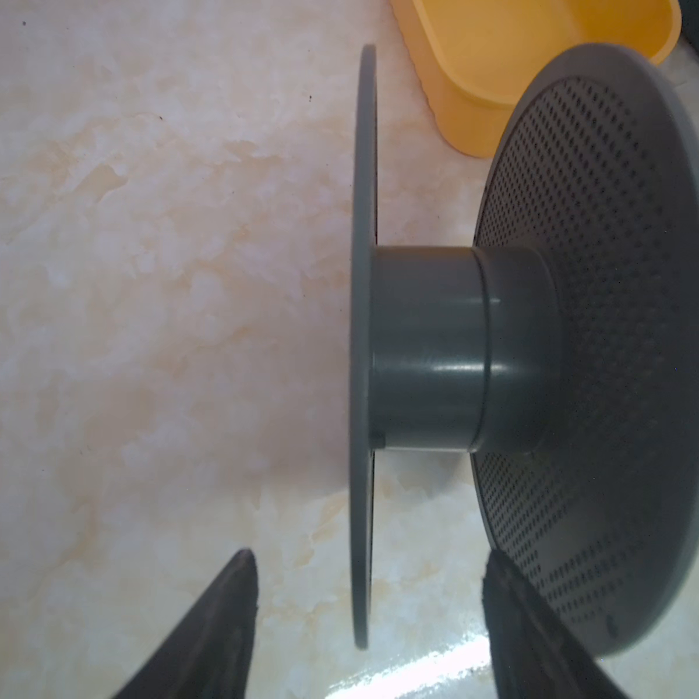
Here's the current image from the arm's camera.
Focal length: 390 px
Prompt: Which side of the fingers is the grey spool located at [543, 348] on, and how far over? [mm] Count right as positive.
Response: +55

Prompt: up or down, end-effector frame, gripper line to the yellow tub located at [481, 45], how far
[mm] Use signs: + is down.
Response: -154

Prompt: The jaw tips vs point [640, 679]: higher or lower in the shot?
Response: higher

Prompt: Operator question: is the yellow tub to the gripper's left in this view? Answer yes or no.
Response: no

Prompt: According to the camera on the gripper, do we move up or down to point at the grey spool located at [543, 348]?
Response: up

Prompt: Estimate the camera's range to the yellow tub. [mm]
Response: 328

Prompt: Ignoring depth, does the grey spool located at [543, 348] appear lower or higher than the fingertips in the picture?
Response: higher

